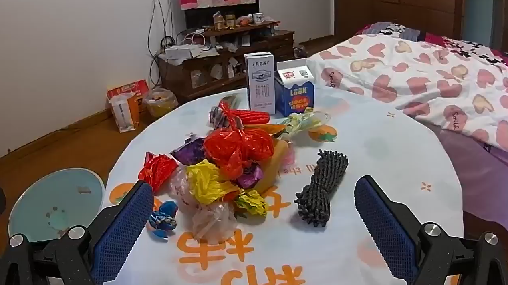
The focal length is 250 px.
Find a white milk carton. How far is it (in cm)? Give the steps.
Location: (261, 82)
Edges: (248, 85), (274, 83)
Size in the image = √((274 - 248)² + (85 - 83)²) = 26 px
Actual size ≈ 5.4 cm
Depth = focal length · actual size / size in the image = 250 · 5.4 / 26 = 51.9 cm
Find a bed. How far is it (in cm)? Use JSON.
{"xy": [455, 96], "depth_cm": 70.7}
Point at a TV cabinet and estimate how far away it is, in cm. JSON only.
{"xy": [223, 60], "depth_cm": 215.3}
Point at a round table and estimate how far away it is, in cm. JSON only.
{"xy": [335, 268], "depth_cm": 20.2}
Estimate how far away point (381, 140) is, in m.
0.402
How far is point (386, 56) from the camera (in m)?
1.118
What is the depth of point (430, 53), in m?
1.045
